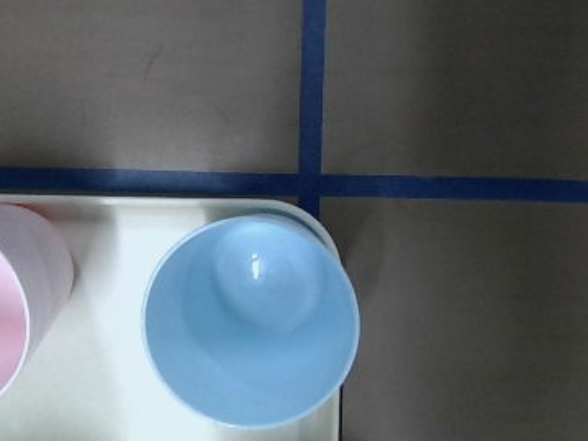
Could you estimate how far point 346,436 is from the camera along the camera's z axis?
35.7cm

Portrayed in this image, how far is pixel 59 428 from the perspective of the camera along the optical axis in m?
0.360

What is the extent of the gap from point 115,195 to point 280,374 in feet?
0.366

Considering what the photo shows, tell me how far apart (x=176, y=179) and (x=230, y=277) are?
5.0 centimetres

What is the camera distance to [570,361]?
0.348 metres

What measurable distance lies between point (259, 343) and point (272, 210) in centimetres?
5.9

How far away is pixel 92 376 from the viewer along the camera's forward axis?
1.169ft

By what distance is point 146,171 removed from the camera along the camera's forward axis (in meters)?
0.343

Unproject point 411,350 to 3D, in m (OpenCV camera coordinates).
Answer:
(0.055, 0.061, 0.350)

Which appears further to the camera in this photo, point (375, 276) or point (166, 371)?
point (375, 276)

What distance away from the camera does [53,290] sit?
1.004ft

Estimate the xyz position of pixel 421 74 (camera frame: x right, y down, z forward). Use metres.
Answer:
(0.055, -0.063, 0.333)

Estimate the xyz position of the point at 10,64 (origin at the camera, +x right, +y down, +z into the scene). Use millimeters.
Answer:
(-121, -66, 338)

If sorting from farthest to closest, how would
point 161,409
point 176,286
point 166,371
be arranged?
point 161,409 > point 176,286 > point 166,371

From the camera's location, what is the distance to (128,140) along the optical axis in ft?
1.118

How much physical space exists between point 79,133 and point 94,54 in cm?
3.4

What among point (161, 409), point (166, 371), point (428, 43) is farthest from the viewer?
point (161, 409)

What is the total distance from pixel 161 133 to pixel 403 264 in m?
0.123

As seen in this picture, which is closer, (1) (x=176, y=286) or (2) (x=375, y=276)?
(1) (x=176, y=286)

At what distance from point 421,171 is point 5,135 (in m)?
0.183

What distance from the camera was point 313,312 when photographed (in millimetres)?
338

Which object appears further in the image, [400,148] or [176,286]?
[400,148]

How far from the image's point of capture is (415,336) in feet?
1.145
